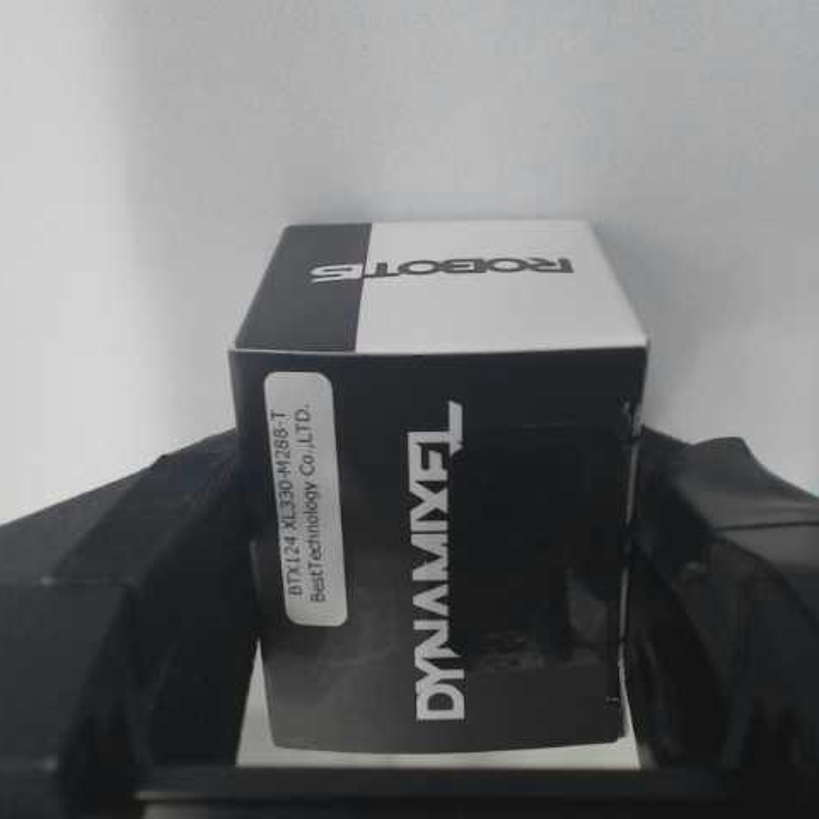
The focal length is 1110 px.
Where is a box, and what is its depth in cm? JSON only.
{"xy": [439, 376], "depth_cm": 12.1}
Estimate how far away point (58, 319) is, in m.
0.18
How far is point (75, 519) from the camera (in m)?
0.11
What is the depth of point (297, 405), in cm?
12.4
